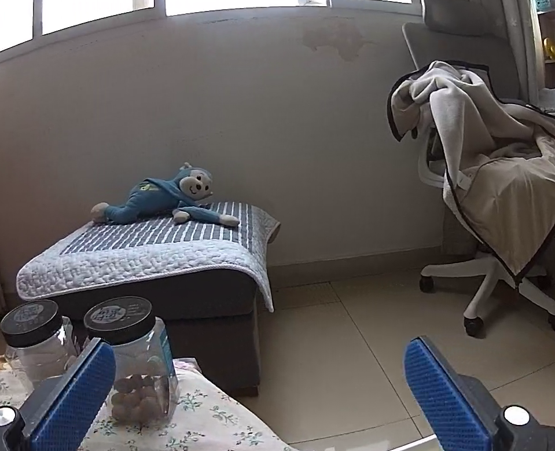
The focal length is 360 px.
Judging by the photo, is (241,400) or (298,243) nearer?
(241,400)

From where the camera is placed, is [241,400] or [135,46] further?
[135,46]

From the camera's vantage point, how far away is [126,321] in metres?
0.385

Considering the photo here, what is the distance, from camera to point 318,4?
1142 millimetres

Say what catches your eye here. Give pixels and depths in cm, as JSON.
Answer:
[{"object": "draped office chair", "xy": [493, 187], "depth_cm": 77.2}]

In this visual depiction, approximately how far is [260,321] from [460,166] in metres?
0.770

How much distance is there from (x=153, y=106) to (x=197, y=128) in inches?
7.05

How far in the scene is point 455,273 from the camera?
1182mm

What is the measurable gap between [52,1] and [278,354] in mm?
1547

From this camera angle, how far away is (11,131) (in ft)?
3.512

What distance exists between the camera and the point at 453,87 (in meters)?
0.817

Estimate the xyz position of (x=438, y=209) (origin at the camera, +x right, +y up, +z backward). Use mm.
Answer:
(682, 74, -1402)

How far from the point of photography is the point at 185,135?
1.192m

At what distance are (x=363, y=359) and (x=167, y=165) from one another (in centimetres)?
90.3

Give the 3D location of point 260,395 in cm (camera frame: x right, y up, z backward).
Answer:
(-3.8, -41.4, -80.2)

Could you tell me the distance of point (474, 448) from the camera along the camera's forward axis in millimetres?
66

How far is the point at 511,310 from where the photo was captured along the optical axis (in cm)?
102.3

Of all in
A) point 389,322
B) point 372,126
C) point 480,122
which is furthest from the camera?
point 372,126
